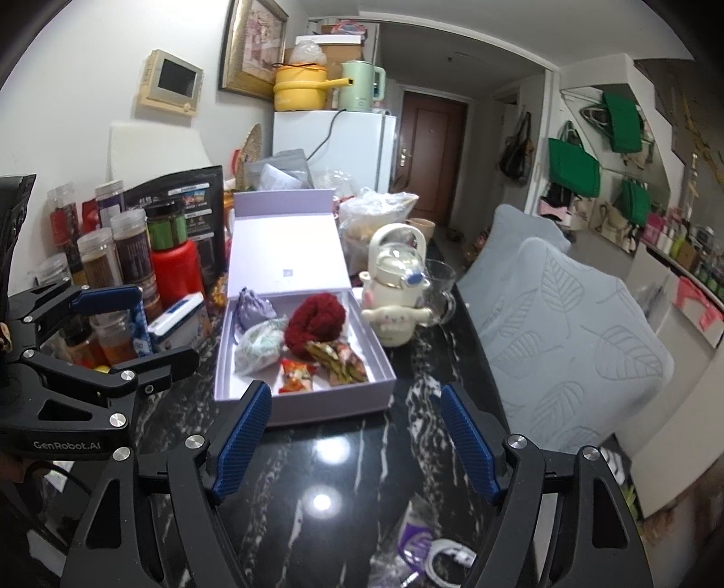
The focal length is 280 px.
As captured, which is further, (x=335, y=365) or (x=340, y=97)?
(x=340, y=97)

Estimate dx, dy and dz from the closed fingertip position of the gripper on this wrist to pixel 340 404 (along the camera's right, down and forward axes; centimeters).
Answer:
(-2.0, 8.2, 20.1)

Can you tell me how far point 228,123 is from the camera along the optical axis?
74.2 centimetres

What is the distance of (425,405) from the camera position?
368 mm

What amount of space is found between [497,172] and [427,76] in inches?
56.53

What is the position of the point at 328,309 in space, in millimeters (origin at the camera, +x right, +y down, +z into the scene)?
(-39, 1, 397)

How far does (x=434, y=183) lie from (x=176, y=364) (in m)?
4.097

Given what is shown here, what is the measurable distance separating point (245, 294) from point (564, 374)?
0.557 metres

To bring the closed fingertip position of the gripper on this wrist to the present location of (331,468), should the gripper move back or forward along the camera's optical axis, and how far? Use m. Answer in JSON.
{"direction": "forward", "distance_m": 0.151}

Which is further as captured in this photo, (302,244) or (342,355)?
(302,244)

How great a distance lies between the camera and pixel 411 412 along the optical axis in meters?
0.359

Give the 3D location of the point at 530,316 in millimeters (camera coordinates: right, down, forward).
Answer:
(356, 15, 492)

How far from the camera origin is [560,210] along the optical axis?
1422 millimetres

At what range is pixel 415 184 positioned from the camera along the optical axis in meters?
3.636

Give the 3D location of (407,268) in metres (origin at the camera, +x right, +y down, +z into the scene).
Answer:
(0.073, -0.057, 0.392)

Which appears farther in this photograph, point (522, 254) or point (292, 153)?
point (292, 153)

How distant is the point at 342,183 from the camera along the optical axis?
830mm

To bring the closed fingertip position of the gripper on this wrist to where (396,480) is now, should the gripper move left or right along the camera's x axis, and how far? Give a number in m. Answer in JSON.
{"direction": "right", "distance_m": 0.045}

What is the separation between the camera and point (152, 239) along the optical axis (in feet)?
1.166

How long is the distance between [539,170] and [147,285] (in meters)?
2.130

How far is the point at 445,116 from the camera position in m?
3.028

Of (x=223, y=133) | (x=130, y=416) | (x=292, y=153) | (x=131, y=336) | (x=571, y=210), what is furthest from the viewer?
(x=571, y=210)

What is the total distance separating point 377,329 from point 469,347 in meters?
0.191

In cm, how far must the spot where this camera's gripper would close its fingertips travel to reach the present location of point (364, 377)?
23.9

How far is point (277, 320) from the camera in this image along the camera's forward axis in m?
0.414

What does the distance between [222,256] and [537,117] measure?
2.236m

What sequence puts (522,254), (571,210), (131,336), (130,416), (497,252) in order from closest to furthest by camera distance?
1. (130,416)
2. (131,336)
3. (522,254)
4. (497,252)
5. (571,210)
